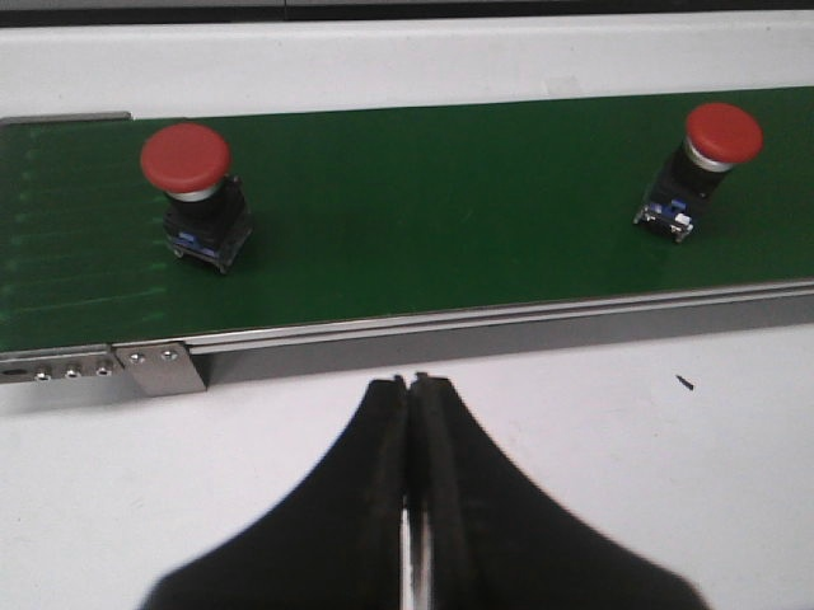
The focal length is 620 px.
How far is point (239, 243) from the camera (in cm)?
33.8
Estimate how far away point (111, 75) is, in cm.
49.1
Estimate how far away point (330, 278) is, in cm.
34.0
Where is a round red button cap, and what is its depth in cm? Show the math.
Pixel: (185, 158)
Opposite edges: (141, 157), (229, 157)
Apparent size = 229 − 141 = 88 px
Actual size ≈ 3.8 cm
Depth = focal length × actual size / apparent size = 620 × 3.8 / 88 = 26.8 cm
